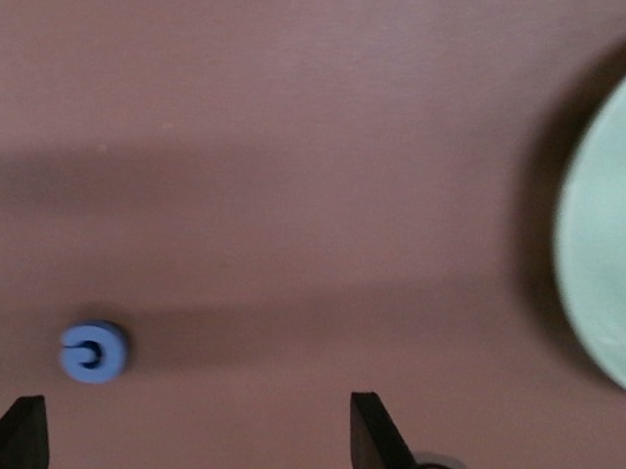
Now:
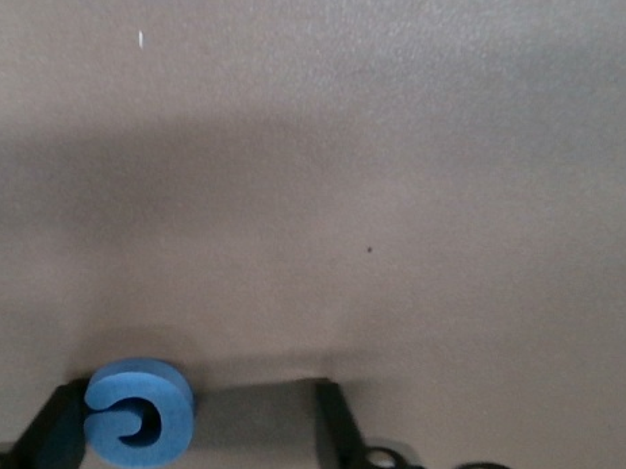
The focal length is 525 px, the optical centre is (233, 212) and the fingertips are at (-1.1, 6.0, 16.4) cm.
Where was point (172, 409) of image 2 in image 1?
[111, 348]
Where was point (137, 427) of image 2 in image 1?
[90, 358]
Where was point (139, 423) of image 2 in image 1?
[91, 355]
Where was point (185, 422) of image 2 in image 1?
[118, 355]
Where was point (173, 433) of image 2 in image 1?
[111, 362]
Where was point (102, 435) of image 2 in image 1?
[69, 361]
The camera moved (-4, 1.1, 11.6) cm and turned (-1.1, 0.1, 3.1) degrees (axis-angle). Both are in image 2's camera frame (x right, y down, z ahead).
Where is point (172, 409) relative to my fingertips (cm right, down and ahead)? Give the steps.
Same point in image 1: (111, 348)
Lens distortion: small
With the camera's turn undone = (111, 348) rotated by (1.1, -0.1, -3.1) degrees = (118, 344)
Disparity in y = 344 − 409 = -65 px
Pixels from centre = 344 − 212 = 132 px
Depth = (focal length × move down − pixels from centre × move ahead) ÷ disparity = (525 × 1.1 − 132 × 11.6) ÷ (-65) = (577.5 − 1531.2) ÷ (-65) = -953.7 ÷ (-65) = 14.7 cm
Right of the camera = (x − centre x) × depth ÷ focal length = (172 − 233) × 14.7 ÷ 525 = -1.7 cm
Down from the camera = (y − centre y) × depth ÷ focal length = (409 − 212) × 14.7 ÷ 525 = 5.5 cm
From the fingertips = (right, down, depth) − fingertips = (-1.7, 5.5, 14.7) − (-1.1, 6.0, 16.4) = (-0.6, -0.5, -1.7) cm
If I closed now, would that point be between the fingertips? yes
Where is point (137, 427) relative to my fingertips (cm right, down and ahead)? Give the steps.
Same point in image 1: (90, 358)
Lens distortion: small
With the camera's turn undone = (90, 358) rotated by (1.1, -0.1, -3.1) degrees = (98, 355)
Disparity in y = 355 − 427 = -72 px
Pixels from centre = 355 − 212 = 143 px
Depth = (focal length × move down − pixels from centre × move ahead) ÷ disparity = (525 × 1.1 − 143 × 11.6) ÷ (-72) = (577.5 − 1658.8) ÷ (-72) = -1081.3 ÷ (-72) = 15.0 cm
Right of the camera = (x − centre x) × depth ÷ focal length = (137 − 233) × 15.0 ÷ 525 = -2.7 cm
Down from the camera = (y − centre y) × depth ÷ focal length = (427 − 212) × 15.0 ÷ 525 = 6.1 cm
From the fingertips = (right, down, depth) − fingertips = (-2.7, 6.1, 15.0) − (-1.1, 6.0, 16.4) = (-1.6, 0.1, -1.4) cm
If I closed now, would that point be between the fingertips? yes
